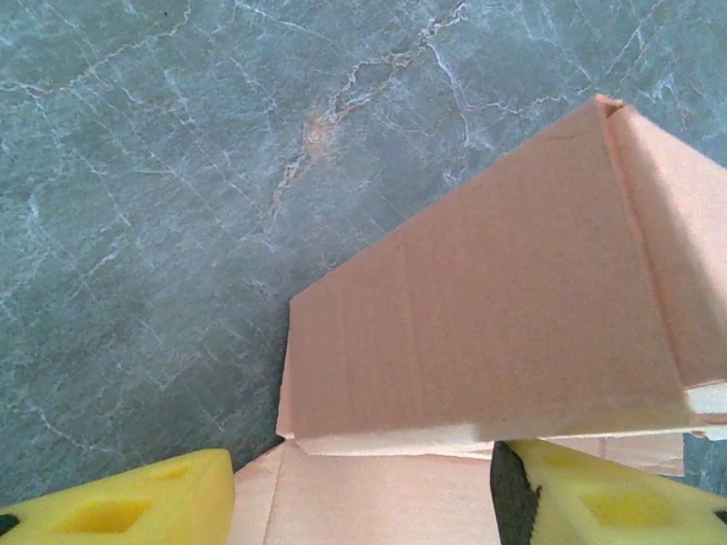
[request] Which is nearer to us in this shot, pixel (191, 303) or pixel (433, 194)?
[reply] pixel (191, 303)
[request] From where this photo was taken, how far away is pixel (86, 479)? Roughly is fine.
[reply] ~11 cm
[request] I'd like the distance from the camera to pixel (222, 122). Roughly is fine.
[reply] ~14 cm
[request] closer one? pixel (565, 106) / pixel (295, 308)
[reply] pixel (295, 308)
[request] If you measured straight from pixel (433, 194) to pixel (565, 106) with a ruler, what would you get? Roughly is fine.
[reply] ~9 cm
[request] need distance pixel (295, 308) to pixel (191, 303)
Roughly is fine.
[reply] ~3 cm
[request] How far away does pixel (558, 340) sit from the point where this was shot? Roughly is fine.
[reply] ~6 cm
